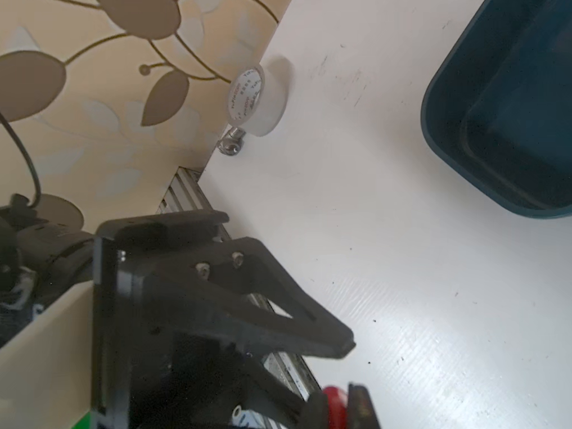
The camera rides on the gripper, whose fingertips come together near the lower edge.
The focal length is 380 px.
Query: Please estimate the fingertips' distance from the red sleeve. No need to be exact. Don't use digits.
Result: one centimetre
